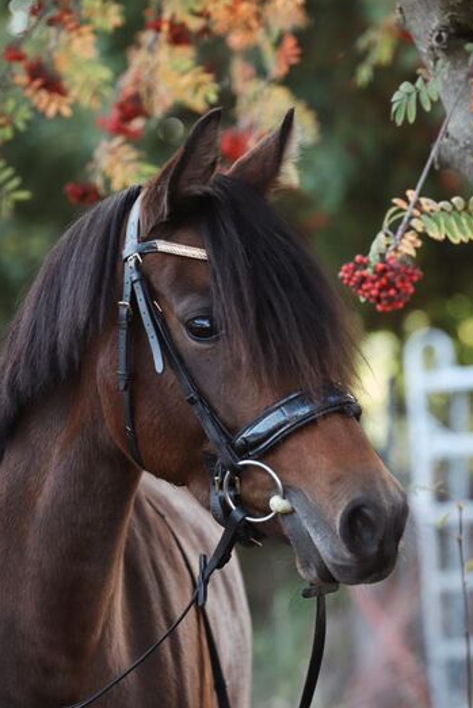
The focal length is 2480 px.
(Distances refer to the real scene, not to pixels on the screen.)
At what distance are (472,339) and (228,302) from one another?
57.5 feet

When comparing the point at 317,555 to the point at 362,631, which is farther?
the point at 362,631

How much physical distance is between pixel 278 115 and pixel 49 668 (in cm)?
361

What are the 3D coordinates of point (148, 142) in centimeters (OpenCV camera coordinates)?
(-56, -135, 1578)

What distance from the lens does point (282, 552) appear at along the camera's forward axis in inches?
210

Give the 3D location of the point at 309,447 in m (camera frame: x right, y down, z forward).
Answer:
(0.13, 0.17, 4.50)

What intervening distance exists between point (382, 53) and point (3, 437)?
3937mm

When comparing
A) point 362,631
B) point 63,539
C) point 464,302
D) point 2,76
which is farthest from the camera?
point 464,302

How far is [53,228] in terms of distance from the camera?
58.2ft

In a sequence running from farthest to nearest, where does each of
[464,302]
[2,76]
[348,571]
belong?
[464,302] > [2,76] > [348,571]

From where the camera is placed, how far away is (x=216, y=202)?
4964mm

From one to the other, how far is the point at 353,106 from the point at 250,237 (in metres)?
11.2

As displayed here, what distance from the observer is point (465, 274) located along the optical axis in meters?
19.2

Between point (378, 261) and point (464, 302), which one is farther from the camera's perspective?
point (464, 302)

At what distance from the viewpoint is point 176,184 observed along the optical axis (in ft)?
16.0

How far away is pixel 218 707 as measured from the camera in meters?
6.03

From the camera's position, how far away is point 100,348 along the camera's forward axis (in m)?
5.11

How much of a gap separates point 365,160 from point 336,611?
9.71 feet

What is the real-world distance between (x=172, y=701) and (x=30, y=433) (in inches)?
30.2

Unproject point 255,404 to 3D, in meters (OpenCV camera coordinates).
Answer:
(0.04, 0.09, 4.64)

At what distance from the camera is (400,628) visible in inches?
605

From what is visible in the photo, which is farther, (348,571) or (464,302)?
(464,302)

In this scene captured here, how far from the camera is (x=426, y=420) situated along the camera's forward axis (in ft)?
49.5
